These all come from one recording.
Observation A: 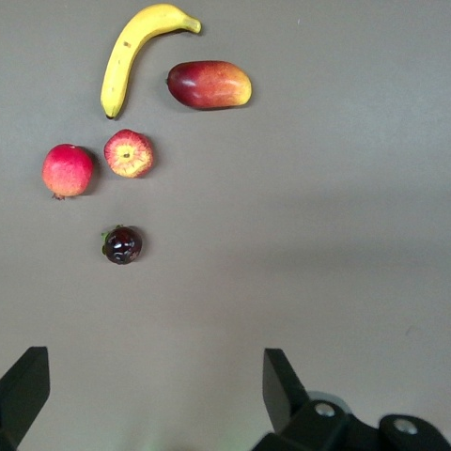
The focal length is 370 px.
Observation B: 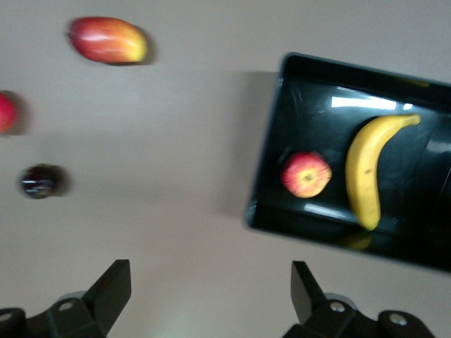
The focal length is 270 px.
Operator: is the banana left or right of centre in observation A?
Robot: left
